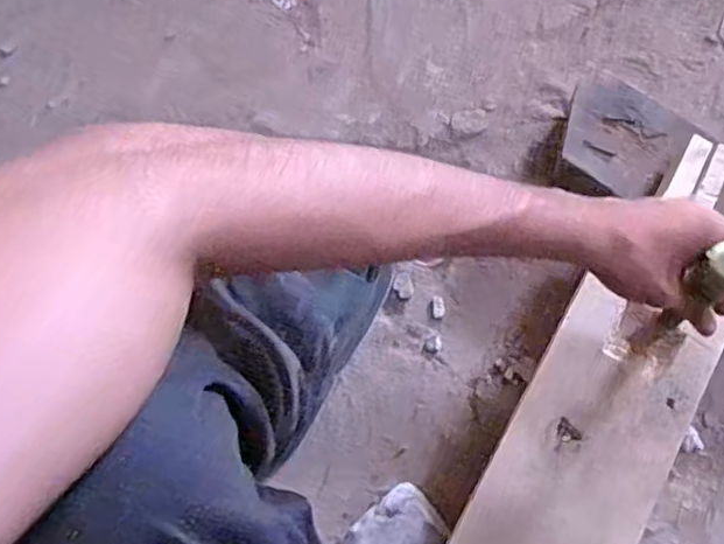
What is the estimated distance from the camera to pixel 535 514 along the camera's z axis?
573mm

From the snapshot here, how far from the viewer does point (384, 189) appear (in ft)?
1.021

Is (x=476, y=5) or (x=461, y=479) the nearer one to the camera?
(x=461, y=479)

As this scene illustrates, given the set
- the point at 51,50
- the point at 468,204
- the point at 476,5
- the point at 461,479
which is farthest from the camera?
the point at 51,50

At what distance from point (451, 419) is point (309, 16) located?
19.73 inches

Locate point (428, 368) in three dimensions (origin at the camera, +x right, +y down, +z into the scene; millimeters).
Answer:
(75, 102, 740)

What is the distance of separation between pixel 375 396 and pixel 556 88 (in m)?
0.408

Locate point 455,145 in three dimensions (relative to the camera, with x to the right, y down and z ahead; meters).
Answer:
(0.109, -0.146, 0.772)

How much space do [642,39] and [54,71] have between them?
700 mm

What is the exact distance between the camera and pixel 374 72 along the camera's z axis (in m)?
0.799

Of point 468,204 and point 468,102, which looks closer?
point 468,204

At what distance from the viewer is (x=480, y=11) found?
0.781 metres

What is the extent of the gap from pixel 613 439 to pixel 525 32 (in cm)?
47.9

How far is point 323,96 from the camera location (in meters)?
0.815

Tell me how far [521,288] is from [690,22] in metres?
0.394

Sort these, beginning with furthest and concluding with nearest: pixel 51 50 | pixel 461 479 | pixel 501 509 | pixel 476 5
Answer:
pixel 51 50 → pixel 476 5 → pixel 461 479 → pixel 501 509

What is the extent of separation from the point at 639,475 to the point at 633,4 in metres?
0.550

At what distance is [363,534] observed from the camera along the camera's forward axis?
0.644m

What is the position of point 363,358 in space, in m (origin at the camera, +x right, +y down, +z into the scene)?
(0.006, 0.090, 0.746)

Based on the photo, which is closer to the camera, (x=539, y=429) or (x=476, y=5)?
(x=539, y=429)

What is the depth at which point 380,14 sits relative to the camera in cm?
80.5

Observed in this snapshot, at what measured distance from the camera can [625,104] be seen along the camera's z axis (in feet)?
2.188

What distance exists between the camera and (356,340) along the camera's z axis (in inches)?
29.41
